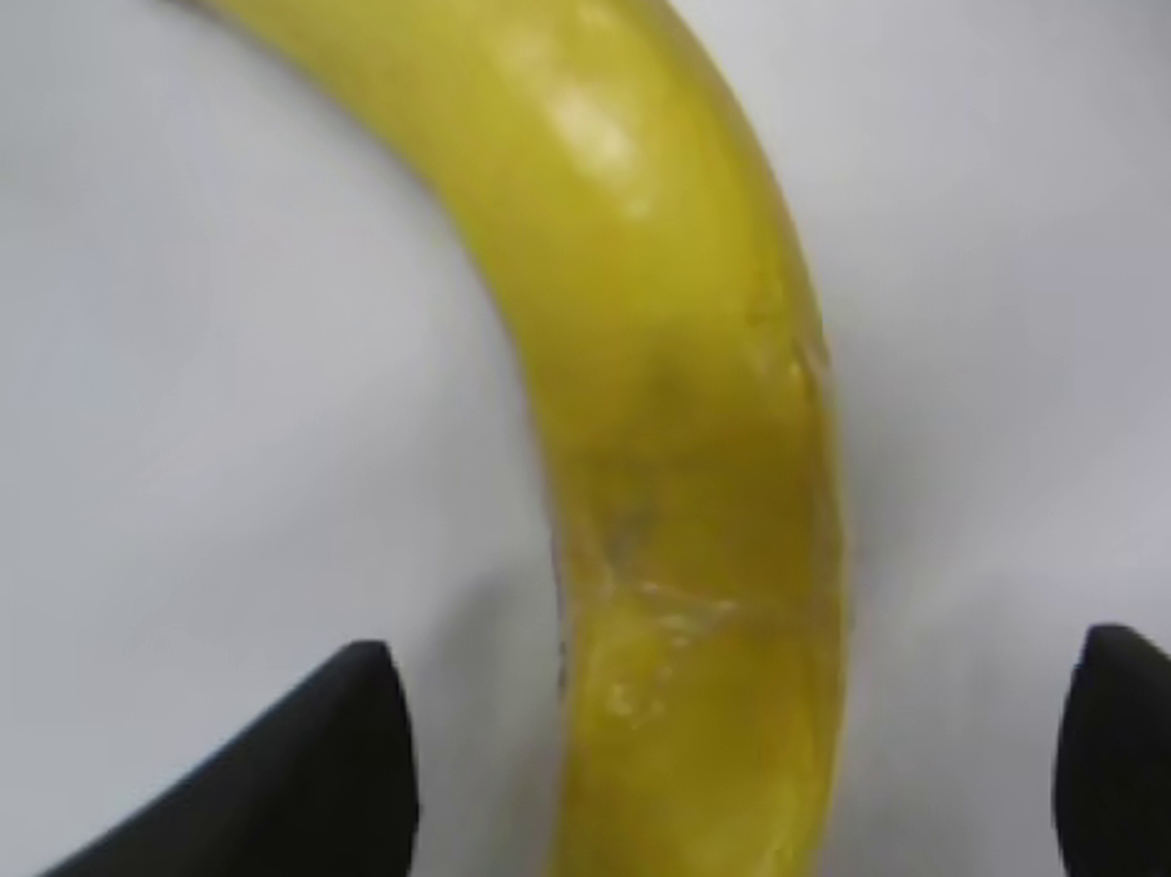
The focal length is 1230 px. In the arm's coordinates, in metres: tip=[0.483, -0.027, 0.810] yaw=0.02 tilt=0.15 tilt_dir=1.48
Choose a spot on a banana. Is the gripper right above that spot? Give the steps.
Banana: pixel (680, 504)
Spot straight below the gripper: (743, 701)
Gap right in the picture: about -0.007 m
Gap up in the picture: about 0.021 m
Picture right, in the arm's axes = (cos(yaw), sin(yaw)) = (cos(0.02), sin(0.02)) = (1.000, 0.020)
Picture up, in the arm's axes = (-sin(yaw), cos(yaw)) = (-0.020, 1.000)
Move = gap right * picture right + gap up * picture up = -0.007 * (1.000, 0.020) + 0.021 * (-0.020, 1.000) = (-0.007, 0.021) m
Target = tip + move = (0.483, -0.027) + (-0.007, 0.021) = (0.476, -0.006) m
Length of the move = sqrt((-0.007)^2 + 0.021^2) = 0.022 m
Lined up (within 0.02 m)? 0.022 >= 0.02, so no
